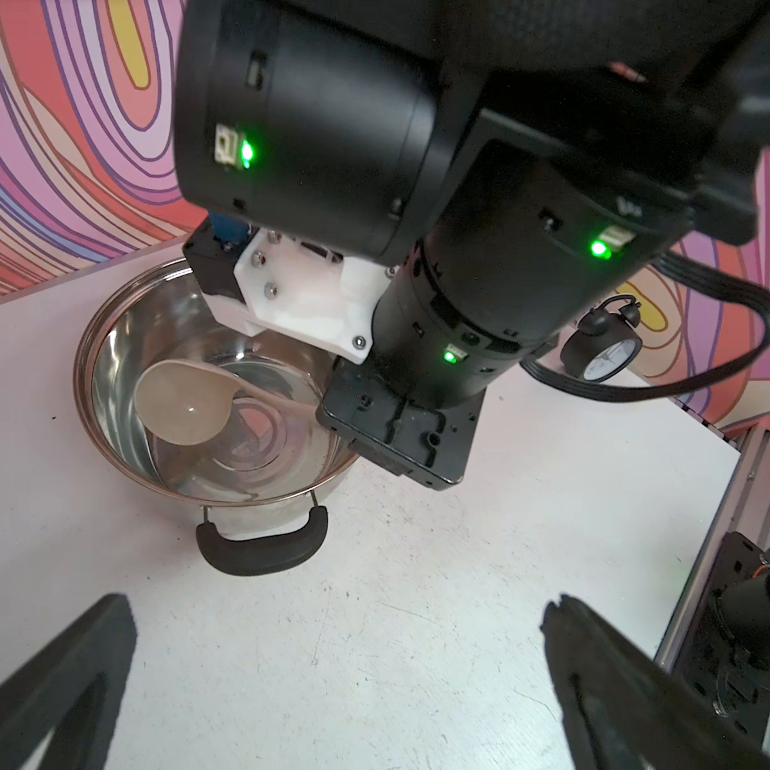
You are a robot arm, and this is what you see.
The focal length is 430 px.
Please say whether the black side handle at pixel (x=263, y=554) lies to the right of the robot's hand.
No
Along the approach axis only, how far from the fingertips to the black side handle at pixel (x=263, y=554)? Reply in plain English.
5.1 inches from the fingertips.
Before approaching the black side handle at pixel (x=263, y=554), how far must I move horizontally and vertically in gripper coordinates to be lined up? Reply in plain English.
Move the gripper 1.9 inches left and 4.9 inches down.
